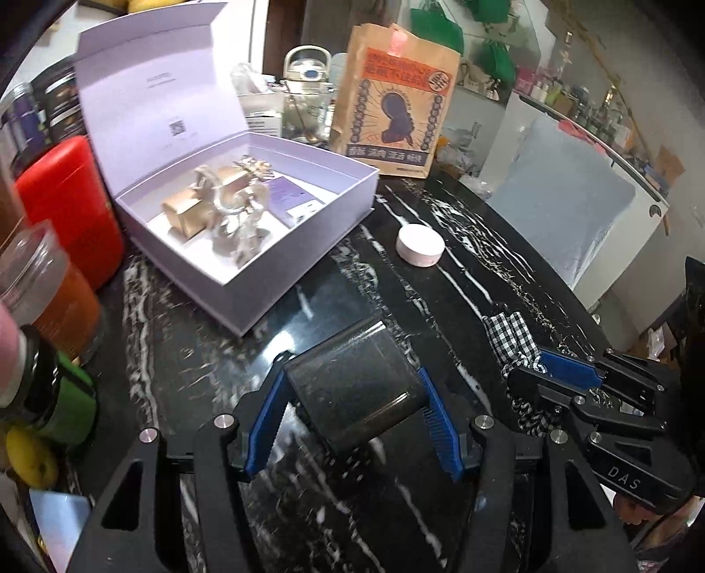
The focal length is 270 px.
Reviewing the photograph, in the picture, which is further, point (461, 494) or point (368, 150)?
point (368, 150)

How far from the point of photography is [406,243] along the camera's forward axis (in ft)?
0.855

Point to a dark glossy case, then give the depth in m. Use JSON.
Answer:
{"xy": [355, 388], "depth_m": 0.094}

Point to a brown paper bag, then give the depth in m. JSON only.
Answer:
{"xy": [397, 102], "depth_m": 0.299}

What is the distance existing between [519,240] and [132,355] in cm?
49.7

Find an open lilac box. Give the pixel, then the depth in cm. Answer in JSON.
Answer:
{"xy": [247, 229], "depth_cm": 21.7}

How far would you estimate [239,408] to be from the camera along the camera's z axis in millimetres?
83

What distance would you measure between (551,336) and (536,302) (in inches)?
1.89

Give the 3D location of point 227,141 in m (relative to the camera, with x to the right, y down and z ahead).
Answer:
(-0.173, -0.220, 0.303)

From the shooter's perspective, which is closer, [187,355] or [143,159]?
[187,355]

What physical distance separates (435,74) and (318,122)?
0.827 ft

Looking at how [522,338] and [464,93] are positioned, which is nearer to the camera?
[522,338]

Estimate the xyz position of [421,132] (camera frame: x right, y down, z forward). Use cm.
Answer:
(10.4, -24.8, 34.2)

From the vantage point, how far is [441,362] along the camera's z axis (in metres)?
0.208

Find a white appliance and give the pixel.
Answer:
[623,236]

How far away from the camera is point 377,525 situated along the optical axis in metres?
0.127

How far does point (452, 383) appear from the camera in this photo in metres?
0.197

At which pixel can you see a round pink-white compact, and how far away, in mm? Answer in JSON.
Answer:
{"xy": [419, 245], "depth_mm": 262}

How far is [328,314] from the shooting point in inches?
8.72

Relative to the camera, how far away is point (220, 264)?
0.234 m

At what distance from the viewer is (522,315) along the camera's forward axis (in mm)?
254

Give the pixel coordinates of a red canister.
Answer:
(66, 207)

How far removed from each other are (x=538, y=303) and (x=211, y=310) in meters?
0.348
